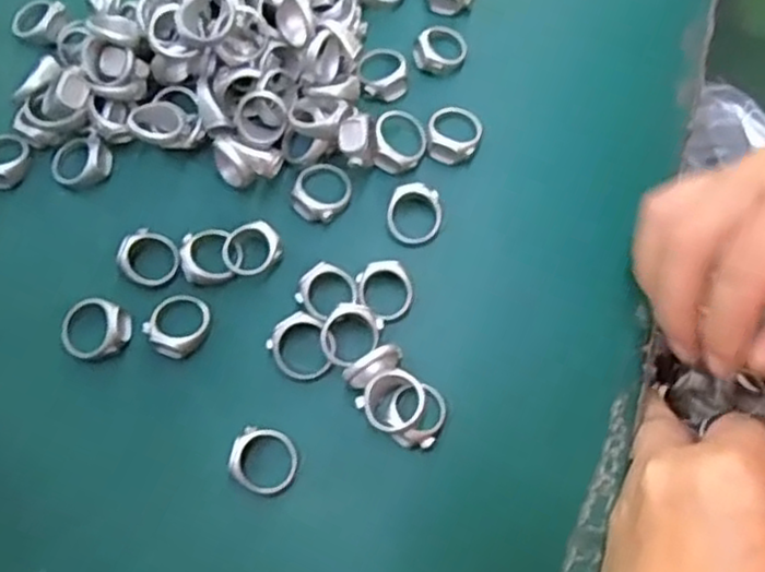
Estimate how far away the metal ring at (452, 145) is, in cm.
32.9
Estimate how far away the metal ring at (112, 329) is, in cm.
30.2
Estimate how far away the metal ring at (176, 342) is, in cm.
30.1
